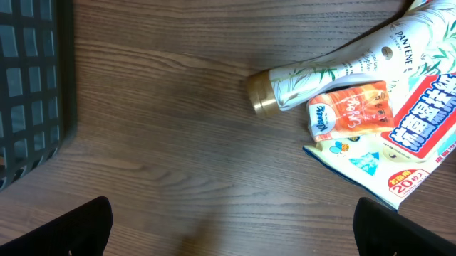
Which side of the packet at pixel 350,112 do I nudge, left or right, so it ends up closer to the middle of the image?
right

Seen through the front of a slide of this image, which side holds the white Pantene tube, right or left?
right

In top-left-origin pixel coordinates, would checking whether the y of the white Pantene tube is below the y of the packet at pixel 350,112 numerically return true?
yes

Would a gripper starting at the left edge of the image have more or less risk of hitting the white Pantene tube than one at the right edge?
less

